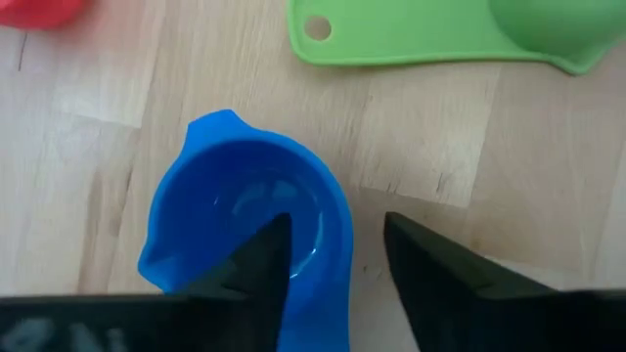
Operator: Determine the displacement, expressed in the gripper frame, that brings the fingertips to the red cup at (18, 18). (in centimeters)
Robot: 13 to the left / 7 up / 4 forward
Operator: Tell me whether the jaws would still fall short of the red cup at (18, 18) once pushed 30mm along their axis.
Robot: Yes
